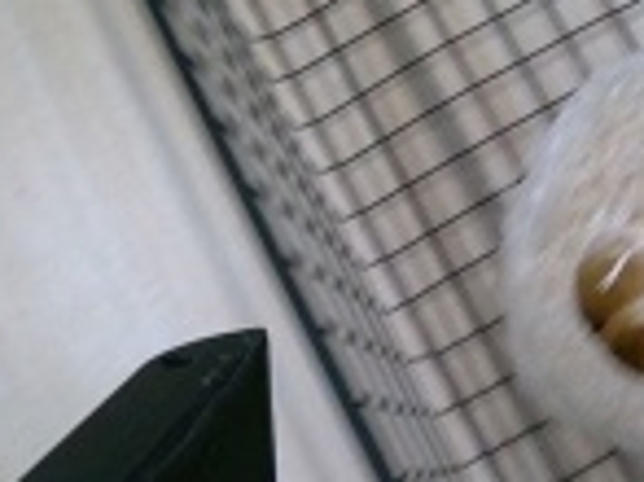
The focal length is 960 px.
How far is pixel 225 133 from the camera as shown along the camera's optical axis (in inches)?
6.53

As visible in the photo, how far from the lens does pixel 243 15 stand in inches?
10.17

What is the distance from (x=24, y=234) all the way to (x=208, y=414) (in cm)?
19.0

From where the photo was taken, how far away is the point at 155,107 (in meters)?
0.260

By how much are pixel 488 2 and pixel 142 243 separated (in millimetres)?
105

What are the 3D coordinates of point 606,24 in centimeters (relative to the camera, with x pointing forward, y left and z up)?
(22.9, -7.0, 5.3)

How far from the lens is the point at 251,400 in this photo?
0.094m

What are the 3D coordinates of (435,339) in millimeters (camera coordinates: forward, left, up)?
(226, -28, -24)

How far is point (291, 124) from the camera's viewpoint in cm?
24.8

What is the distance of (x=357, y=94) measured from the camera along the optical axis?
24.4 centimetres

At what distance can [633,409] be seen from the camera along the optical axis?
0.479 ft

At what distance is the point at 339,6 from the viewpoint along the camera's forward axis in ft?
0.822

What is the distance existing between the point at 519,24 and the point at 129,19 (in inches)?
4.01

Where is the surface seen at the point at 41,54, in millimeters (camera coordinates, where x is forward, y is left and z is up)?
(272, 70, 48)

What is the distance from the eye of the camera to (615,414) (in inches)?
5.82

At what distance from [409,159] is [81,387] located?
3.89 inches
